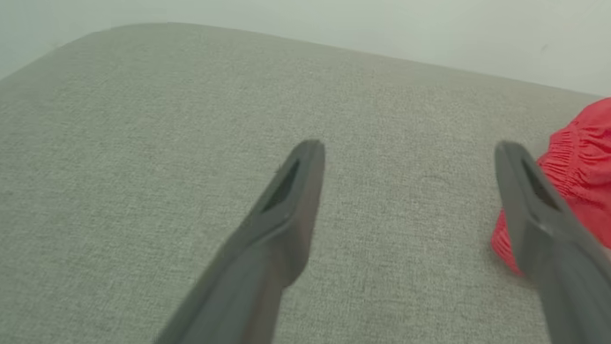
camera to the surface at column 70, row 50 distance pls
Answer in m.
Around 0.451 m.
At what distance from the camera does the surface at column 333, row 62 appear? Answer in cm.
It's 44.2 cm away.
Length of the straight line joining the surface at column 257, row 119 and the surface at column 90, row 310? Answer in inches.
Estimated: 6.6 in.
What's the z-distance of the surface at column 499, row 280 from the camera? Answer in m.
That's 0.226 m.
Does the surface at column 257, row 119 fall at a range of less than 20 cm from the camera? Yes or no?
No.
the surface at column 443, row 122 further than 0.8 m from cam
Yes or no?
No.
